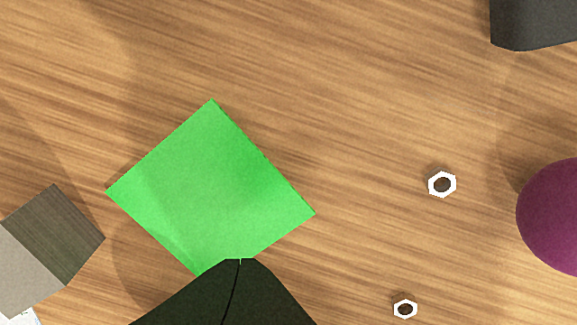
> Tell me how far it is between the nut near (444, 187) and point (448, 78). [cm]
Estimated: 4.0 centimeters.
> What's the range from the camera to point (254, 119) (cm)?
14.5 centimeters from the camera.
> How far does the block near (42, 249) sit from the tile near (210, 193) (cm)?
About 6.1 centimeters apart.
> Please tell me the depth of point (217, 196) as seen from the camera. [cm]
Maybe 15.6 centimeters.
